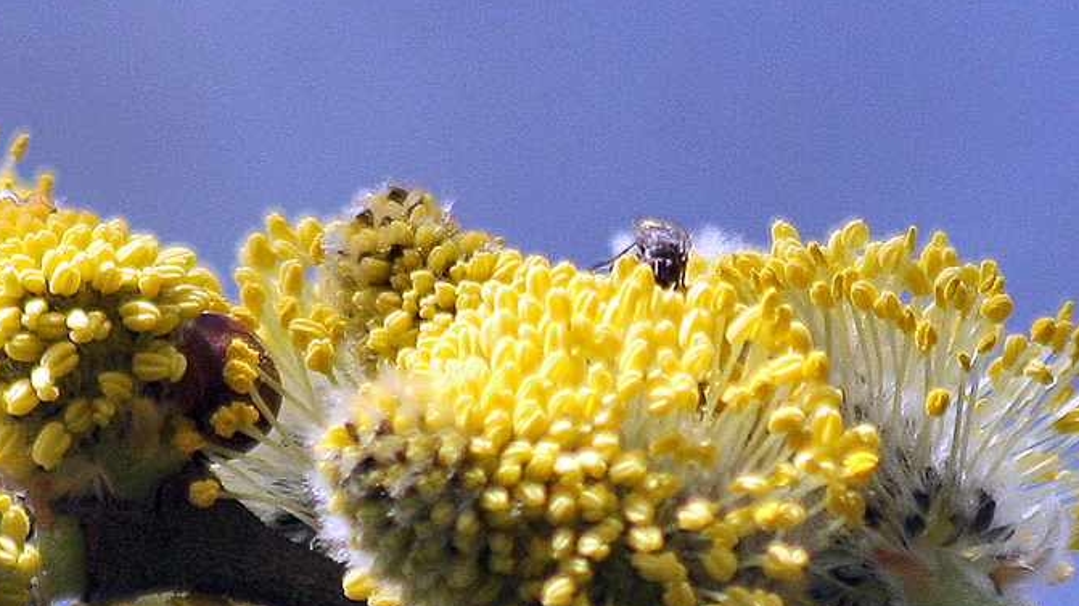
| the yellow flower cluster at (x=597, y=505) depth (from camera) | 4.7 inches |
| the point at (x=574, y=491) depth (from camera) | 4.7 inches |
| the point at (x=529, y=484) depth (from camera) | 4.7 inches |
| the point at (x=219, y=397) depth (from camera) | 5.3 inches |
| the point at (x=438, y=569) depth (from camera) | 4.7 inches |
